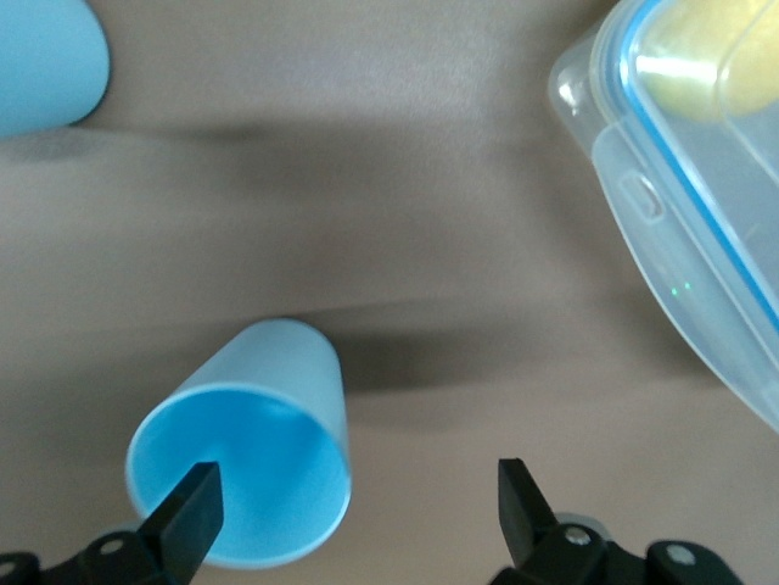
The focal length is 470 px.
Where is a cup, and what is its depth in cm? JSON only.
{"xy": [261, 411], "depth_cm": 24.7}
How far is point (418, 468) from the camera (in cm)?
26.3
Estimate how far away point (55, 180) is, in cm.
21.0
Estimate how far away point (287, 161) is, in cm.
21.0
